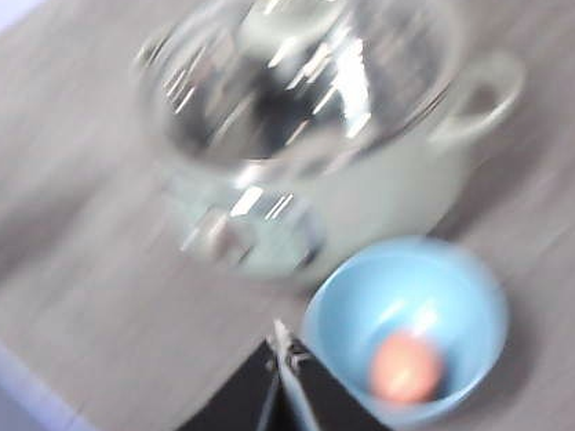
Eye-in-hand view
Set the gripper width for the egg: how wide is it?
a) 44 millimeters
b) 64 millimeters
Answer: a) 44 millimeters
Give me the range from the camera to the bowl.
a) 420 millimeters
b) 1546 millimeters
c) 806 millimeters
d) 2967 millimeters
Answer: a) 420 millimeters
How far do you reckon the egg at pixel (406, 369) is from the bowl at pixel (465, 304)?
a) 33 millimeters
b) 65 millimeters
Answer: b) 65 millimeters
